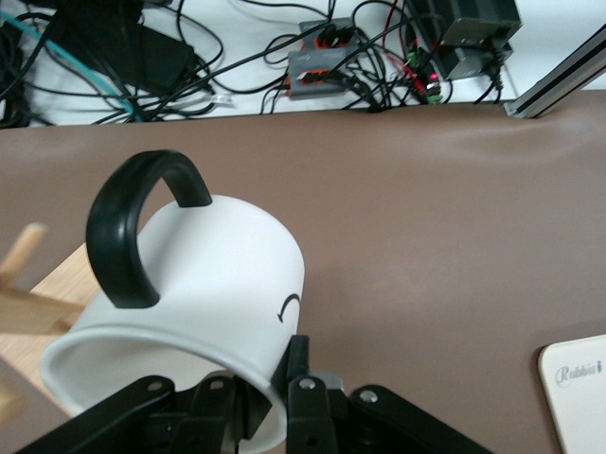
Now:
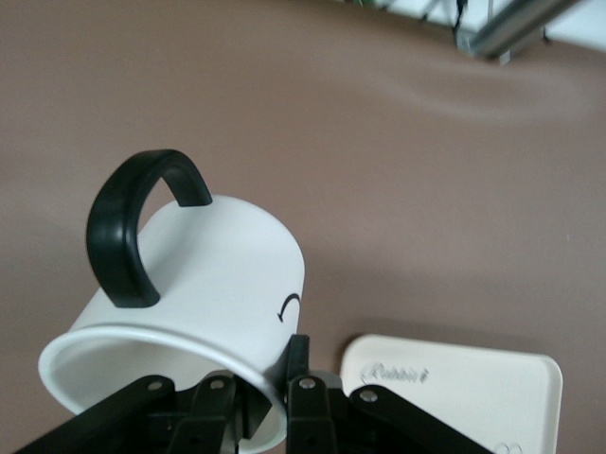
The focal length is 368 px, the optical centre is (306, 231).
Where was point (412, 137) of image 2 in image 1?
[509, 186]
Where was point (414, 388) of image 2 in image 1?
[598, 379]
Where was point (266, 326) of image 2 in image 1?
moved
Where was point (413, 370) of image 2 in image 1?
[591, 365]
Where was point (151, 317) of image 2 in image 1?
moved
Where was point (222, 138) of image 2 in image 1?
[388, 227]
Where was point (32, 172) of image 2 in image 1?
hidden
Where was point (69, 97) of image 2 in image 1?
hidden
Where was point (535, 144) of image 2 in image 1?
[587, 165]
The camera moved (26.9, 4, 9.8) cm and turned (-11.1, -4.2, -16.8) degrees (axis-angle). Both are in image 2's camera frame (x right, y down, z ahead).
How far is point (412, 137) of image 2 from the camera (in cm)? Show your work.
Same point in image 1: (509, 186)
Lens distortion: small
With the camera's turn undone = (509, 186) rotated by (11.1, 4.2, 16.8) degrees = (567, 179)
Disparity in x = 567 − 412 = 155 px
Pixels from centre = 567 − 306 = 261 px
Depth = (focal length × move right − pixels from centre × move ahead) / disparity = (368 × 26.9 − 261 × 9.8) / 155 = (9899.2 − 2557.8) / 155 = 7341.4 / 155 = 47.4 cm
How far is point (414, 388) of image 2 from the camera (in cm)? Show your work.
Same point in image 1: (598, 379)
Lens distortion: small
With the camera's turn undone = (598, 379) rotated by (11.1, 4.2, 16.8) degrees = (574, 386)
Disparity in x = 574 − 414 = 160 px
Pixels from centre = 574 − 306 = 268 px
Depth = (focal length × move right − pixels from centre × move ahead) / disparity = (368 × 26.9 − 268 × 9.8) / 160 = (9899.2 − 2626.4) / 160 = 7272.8 / 160 = 45.5 cm
